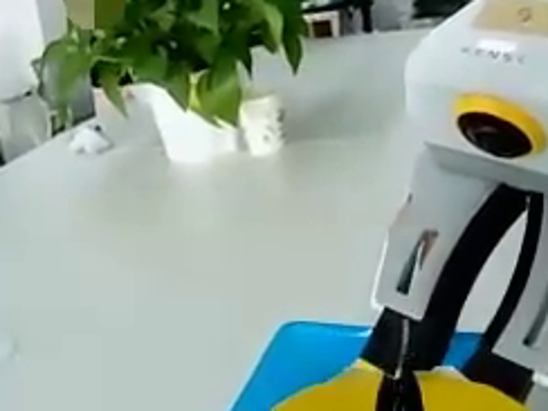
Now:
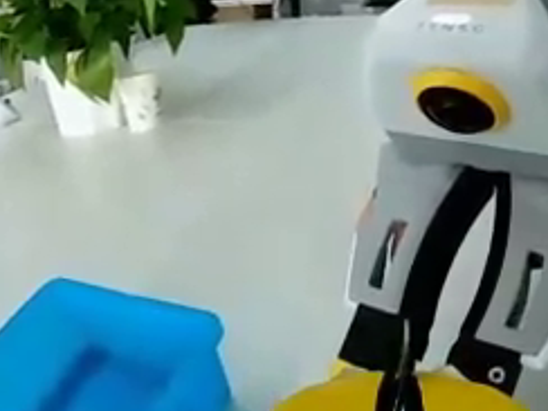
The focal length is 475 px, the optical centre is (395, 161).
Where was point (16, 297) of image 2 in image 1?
[194, 341]
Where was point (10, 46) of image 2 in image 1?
[116, 70]
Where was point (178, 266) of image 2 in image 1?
hidden
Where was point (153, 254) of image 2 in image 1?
[348, 282]
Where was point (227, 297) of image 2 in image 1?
hidden
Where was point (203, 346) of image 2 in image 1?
hidden
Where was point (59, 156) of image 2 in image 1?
[180, 183]
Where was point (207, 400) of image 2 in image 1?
out of view
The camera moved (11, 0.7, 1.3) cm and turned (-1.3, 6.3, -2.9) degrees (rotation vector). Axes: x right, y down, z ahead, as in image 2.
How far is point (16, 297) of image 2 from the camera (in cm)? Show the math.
Match in image 1: (194, 341)
Lens distortion: too large to triangulate
Estimated depth: about 26.4 cm
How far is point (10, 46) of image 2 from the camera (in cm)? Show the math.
Match in image 1: (116, 70)
Lens distortion: too large to triangulate
Estimated depth: about 46.4 cm
